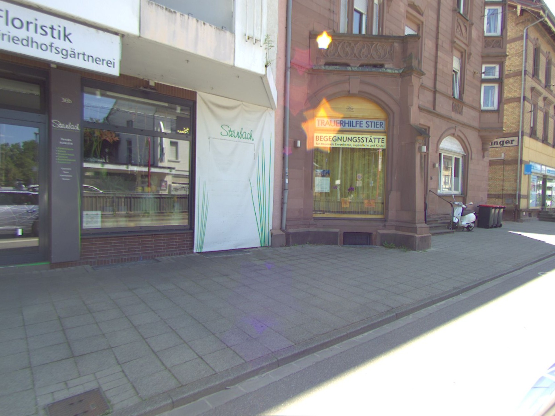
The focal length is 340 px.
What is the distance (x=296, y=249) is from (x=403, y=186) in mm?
3534

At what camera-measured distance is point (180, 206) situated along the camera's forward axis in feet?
23.5

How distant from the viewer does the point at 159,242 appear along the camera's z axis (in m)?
6.74

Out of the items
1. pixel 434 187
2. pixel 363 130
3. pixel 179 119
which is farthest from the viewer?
pixel 434 187

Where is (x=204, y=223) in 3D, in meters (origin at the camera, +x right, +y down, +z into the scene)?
(-1.55, 0.31, 7.30)

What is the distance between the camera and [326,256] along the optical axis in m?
7.59

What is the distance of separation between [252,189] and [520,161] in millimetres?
20758

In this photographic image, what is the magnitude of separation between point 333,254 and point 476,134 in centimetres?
1240

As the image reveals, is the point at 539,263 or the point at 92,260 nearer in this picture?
the point at 92,260

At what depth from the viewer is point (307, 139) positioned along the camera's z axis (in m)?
9.15

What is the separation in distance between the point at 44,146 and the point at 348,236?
711 cm

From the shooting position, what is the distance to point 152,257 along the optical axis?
662cm

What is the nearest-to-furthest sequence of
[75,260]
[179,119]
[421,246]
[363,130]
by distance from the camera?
[75,260] → [179,119] → [421,246] → [363,130]

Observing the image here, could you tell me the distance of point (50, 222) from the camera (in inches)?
216

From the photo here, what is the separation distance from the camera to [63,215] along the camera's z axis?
5555 millimetres

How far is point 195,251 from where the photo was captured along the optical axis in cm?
724

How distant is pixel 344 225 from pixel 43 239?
674 centimetres

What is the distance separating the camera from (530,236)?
1295cm

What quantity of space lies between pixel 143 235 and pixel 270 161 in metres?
3.40

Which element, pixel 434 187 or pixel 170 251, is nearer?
pixel 170 251

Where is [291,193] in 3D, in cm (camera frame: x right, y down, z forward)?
(38, -35, 892)

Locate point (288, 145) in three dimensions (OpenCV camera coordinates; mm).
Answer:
(287, -1542, 8774)

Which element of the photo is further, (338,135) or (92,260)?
(338,135)
